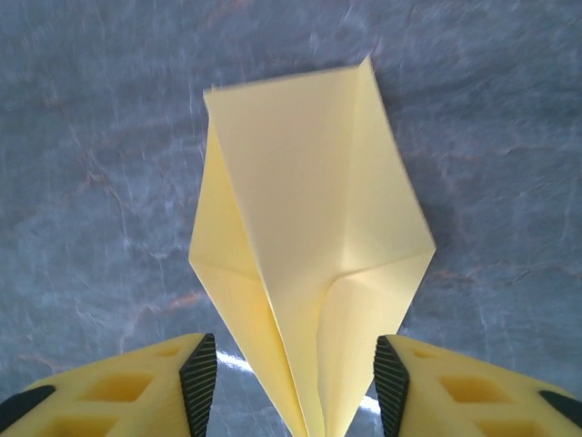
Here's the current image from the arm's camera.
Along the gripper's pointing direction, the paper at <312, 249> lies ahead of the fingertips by 7cm.
